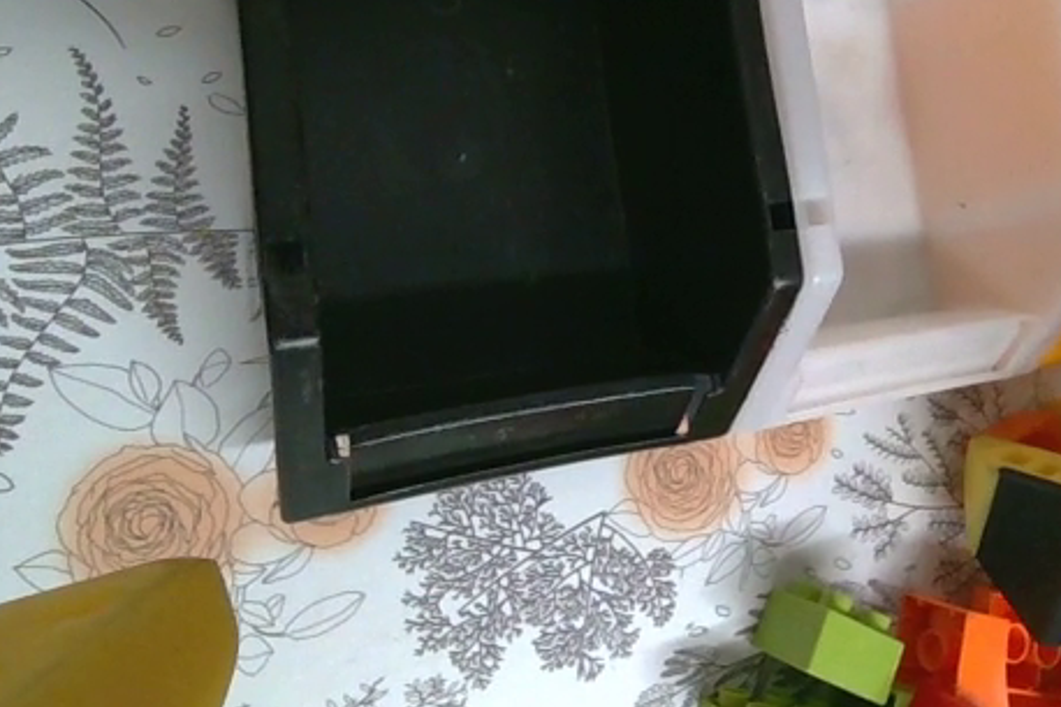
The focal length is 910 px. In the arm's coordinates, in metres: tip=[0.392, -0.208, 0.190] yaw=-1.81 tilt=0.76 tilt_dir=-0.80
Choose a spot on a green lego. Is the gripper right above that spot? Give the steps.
Green lego: at (814, 627)
Where the gripper would land: (414, 501)
Gap right in the picture ≈ 0.120 m
Gap up in the picture ≈ -0.043 m
Picture right, in the arm's axes = (cos(yaw), sin(yaw)) = (cos(-1.81), sin(-1.81)) = (-0.237, -0.972)
Picture up, in the arm's axes = (-sin(yaw), cos(yaw)) = (0.972, -0.237)
Move = gap right · picture right + gap up · picture up = 0.120 · (-0.237, -0.972) + (-0.043) · (0.972, -0.237) = (-0.070, -0.106) m
Target = tip + move = (0.392, -0.208) + (-0.070, -0.106) = (0.322, -0.314) m
Length of the move = √((-0.070)² + (-0.106)²) = 0.127 m
Lined up (within 0.02 m)? 0.127 ≥ 0.02, so no
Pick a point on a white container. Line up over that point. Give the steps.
White container: at (941, 100)
Where the gripper would land: (414, 501)
Gap right in the picture ≈ 0.185 m
Gap up in the picture ≈ 0.129 m
Picture right, in the arm's axes = (cos(yaw), sin(yaw)) = (cos(-1.81), sin(-1.81)) = (-0.237, -0.972)
Picture up, in the arm's axes = (-sin(yaw), cos(yaw)) = (0.972, -0.237)
Move = gap right · picture right + gap up · picture up = 0.185 · (-0.237, -0.972) + 0.129 · (0.972, -0.237) = (0.082, -0.210) m
Target = tip + move = (0.392, -0.208) + (0.082, -0.210) = (0.474, -0.418) m
Length of the move = √(0.082² + (-0.210)²) = 0.225 m
Lined up before the move (within 0.02 m)? 0.225 ≥ 0.02, so no
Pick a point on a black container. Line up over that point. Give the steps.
Black container: at (531, 263)
Where the gripper would land: (414, 501)
Gap right in the picture ≈ 0.039 m
Gap up in the picture ≈ 0.065 m
Picture right, in the arm's axes = (cos(yaw), sin(yaw)) = (cos(-1.81), sin(-1.81)) = (-0.237, -0.972)
Picture up, in the arm's axes = (-sin(yaw), cos(yaw)) = (0.972, -0.237)
Move = gap right · picture right + gap up · picture up = 0.039 · (-0.237, -0.972) + 0.065 · (0.972, -0.237) = (0.054, -0.053) m
Target = tip + move = (0.392, -0.208) + (0.054, -0.053) = (0.446, -0.261) m
Length of the move = √(0.054² + (-0.053)²) = 0.076 m
Lined up before the move (within 0.02 m)? 0.076 ≥ 0.02, so no
